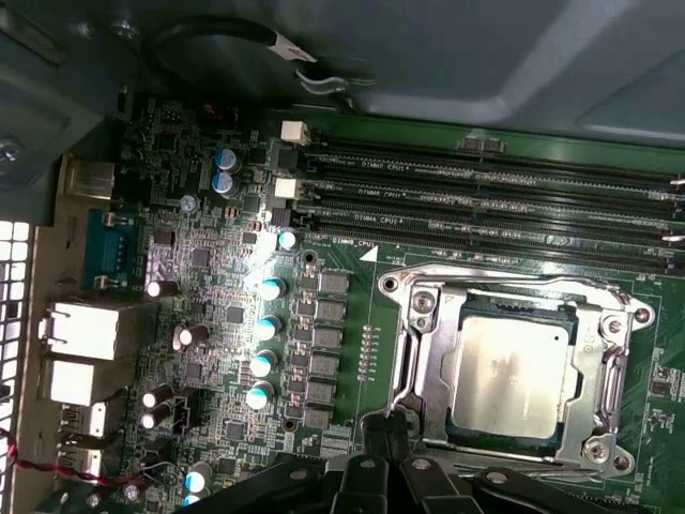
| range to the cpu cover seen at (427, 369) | 0.16 meters |
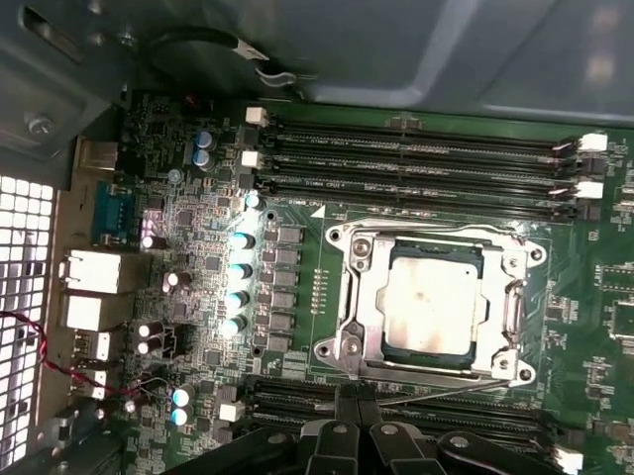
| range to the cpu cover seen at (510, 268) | 0.18 meters |
